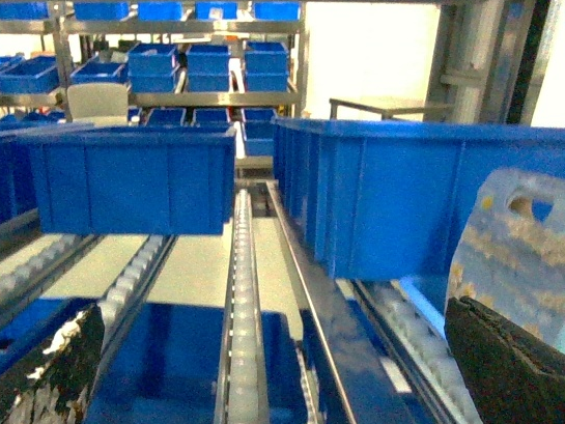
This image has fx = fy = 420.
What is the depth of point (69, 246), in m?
0.68
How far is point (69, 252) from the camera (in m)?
0.67
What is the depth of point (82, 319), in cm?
8.8
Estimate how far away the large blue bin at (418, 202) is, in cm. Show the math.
Physical size ≈ 16.2 cm
Edge pixels: (416, 273), (421, 123)
Size in pixels = √((421 - 416)² + (273 - 123)²) = 150 px
Distance from the camera = focal length × physical size / size in pixels = 420 × 16.2 / 150 = 45.4 cm
